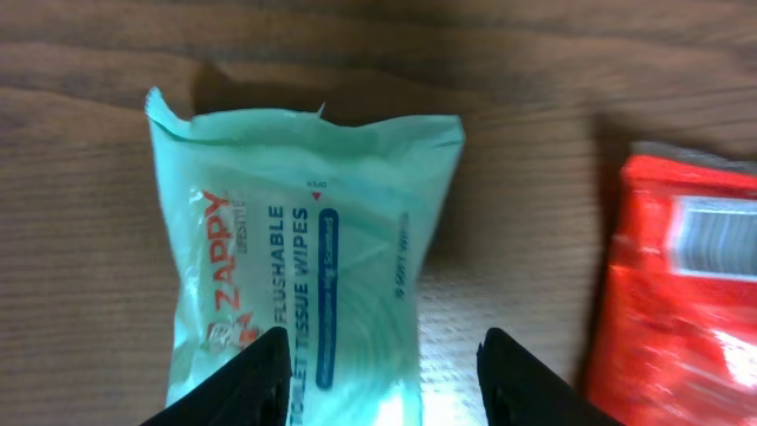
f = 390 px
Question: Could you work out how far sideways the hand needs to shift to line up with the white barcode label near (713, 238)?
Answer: right by 8.7 centimeters

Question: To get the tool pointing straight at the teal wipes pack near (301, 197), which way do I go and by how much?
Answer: left by 2.1 centimeters; up by 3.0 centimeters

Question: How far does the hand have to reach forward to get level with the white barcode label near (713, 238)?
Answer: 1.6 centimeters

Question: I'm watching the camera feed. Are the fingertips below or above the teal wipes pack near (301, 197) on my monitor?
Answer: below

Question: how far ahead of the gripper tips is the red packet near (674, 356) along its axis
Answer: 0.6 centimeters

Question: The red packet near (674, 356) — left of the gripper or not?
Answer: no

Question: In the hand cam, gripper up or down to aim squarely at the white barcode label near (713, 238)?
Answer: up

